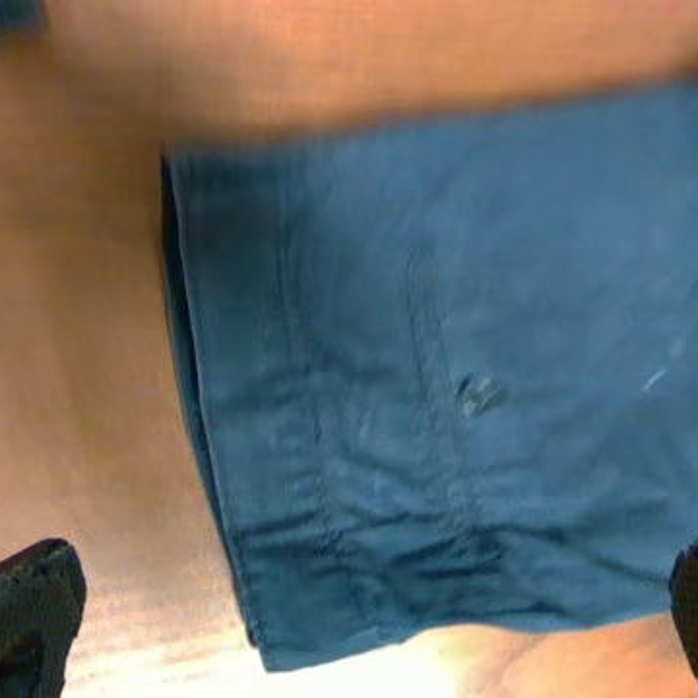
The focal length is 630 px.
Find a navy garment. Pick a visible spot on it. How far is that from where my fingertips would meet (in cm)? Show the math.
Where the fingertips would meet: pixel (374, 573), depth ~ 9.5 cm
Navy garment: pixel (584, 330), depth ~ 30.0 cm
Forward = object depth - fingertip depth = 30.0 - 9.5 = 20.5 cm
Right of the fingertips ~ 9.8 cm
Down from the fingertips ~ -4.3 cm
Total distance = sqrt(forward**2 + right**2 + down**2) = sqrt(20.5**2 + 9.8**2 + (-4.3)**2) = 23.1 cm
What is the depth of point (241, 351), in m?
0.24
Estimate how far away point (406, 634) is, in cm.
25.2
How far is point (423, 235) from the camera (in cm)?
27.1
